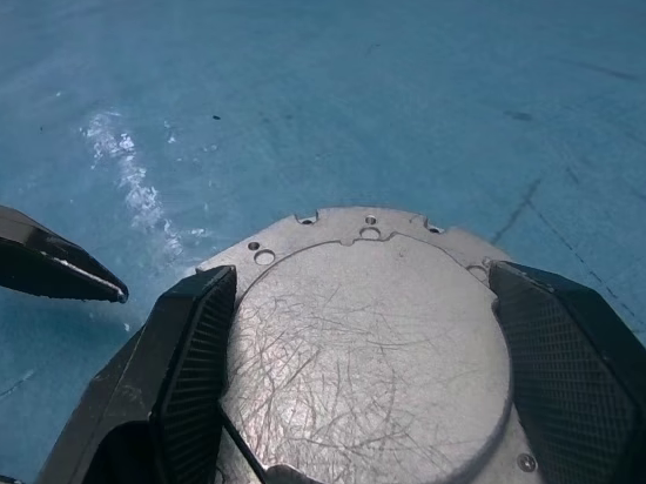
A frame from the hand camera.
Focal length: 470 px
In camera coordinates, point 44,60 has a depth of 30 cm.
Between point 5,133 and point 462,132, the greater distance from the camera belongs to point 5,133.
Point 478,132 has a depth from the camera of 21 cm.
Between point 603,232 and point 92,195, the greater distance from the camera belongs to point 92,195.
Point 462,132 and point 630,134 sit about 7 cm from each other.
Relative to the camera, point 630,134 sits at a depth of 20 cm.
